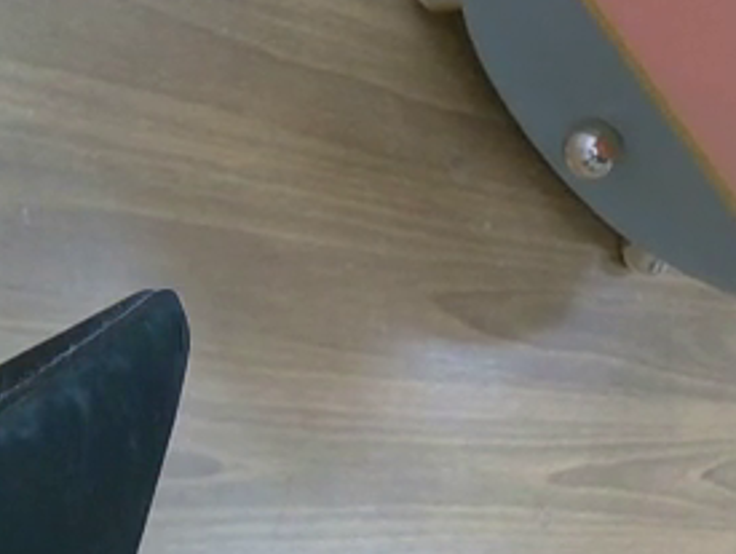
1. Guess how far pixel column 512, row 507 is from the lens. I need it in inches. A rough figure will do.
17 inches
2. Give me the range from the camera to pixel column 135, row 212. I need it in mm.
361 millimeters
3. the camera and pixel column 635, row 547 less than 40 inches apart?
yes
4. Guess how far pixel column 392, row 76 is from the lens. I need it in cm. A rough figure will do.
42 centimeters
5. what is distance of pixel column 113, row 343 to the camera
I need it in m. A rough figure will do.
0.13 meters
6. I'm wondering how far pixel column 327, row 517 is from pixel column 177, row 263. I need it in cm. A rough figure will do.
11 centimeters
